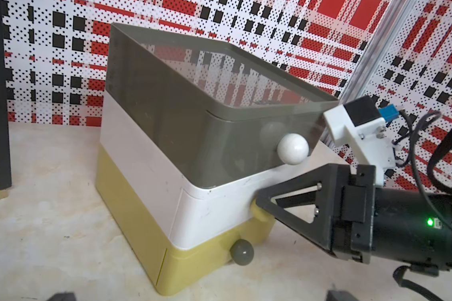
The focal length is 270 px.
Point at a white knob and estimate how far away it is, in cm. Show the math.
Location: (292, 147)
Edges: (281, 160), (304, 138)
Size in the image = √((304 - 281)² + (160 - 138)²) = 32 px
Physical size ≈ 2.8 cm
Distance from the camera = focal length × physical size / size in the image = 270 × 2.8 / 32 = 23.6 cm
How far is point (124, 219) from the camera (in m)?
0.336
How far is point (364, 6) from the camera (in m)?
0.666
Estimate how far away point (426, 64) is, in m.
0.652
